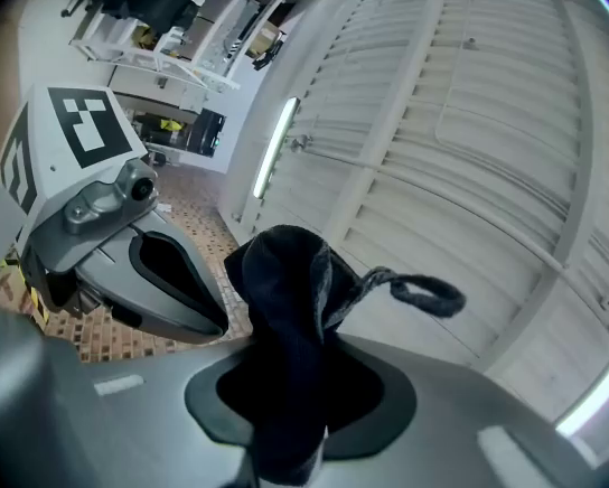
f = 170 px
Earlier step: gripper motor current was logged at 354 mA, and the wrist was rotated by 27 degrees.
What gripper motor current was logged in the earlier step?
The gripper motor current was logged at 354 mA.

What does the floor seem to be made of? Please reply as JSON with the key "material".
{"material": "brick"}

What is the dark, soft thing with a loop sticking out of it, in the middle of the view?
It looks like a dark piece of fabric with a hanging loop.

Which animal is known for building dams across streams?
Beavers are known for building dams across streams.

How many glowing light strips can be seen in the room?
Two

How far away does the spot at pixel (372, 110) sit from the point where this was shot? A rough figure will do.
I'd say 121 cm.

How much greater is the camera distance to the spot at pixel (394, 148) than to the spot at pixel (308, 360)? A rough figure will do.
104 cm more distance.

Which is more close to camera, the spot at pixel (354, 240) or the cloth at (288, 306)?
The cloth at (288, 306) is nearer.

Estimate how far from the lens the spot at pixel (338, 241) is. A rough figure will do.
About 139 cm from the camera.

